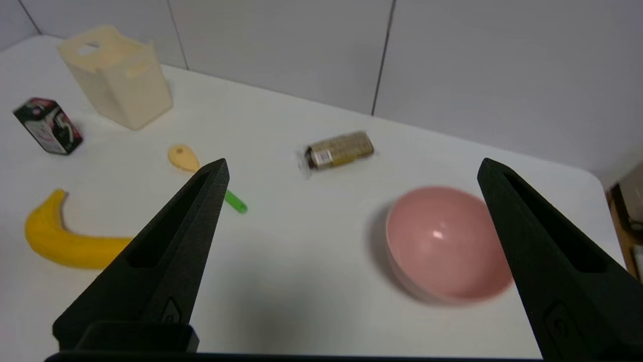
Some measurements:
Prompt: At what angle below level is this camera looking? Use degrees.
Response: about 49°

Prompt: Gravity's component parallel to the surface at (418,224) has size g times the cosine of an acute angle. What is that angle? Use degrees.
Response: about 38°

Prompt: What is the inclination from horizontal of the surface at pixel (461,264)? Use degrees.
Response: about 15°

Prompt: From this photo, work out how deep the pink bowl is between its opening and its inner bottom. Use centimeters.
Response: about 6 centimeters

